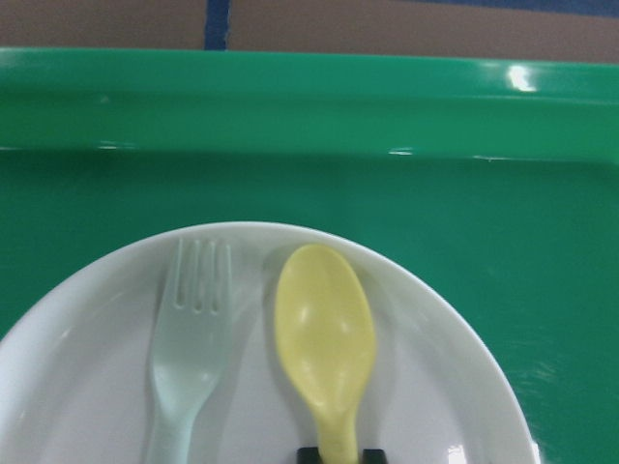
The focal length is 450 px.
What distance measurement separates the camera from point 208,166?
0.169m

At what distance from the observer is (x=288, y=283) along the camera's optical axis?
0.500 feet

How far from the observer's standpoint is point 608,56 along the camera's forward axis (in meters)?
0.181

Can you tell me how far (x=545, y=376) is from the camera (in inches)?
6.49

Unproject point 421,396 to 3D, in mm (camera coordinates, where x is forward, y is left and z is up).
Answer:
(154, -38, -56)

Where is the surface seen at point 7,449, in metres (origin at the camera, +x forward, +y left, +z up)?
(0.143, 0.097, -0.069)

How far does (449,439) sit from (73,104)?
0.167 metres

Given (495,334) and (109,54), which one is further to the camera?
(495,334)

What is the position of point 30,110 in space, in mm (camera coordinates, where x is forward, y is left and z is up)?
(149, 93, 41)

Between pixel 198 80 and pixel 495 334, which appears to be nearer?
pixel 198 80

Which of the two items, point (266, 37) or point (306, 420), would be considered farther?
point (266, 37)

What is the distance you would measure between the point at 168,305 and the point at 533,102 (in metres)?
0.137

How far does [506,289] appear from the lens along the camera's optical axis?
168 mm

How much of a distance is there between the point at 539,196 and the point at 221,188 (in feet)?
0.397

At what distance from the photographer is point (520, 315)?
0.167 metres

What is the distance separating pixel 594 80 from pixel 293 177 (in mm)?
105

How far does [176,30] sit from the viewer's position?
177 millimetres

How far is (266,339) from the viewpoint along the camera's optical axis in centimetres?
15.6

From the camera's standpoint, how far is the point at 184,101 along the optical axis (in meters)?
0.143

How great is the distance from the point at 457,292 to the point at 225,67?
0.372ft

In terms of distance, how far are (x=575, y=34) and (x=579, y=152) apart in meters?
0.052
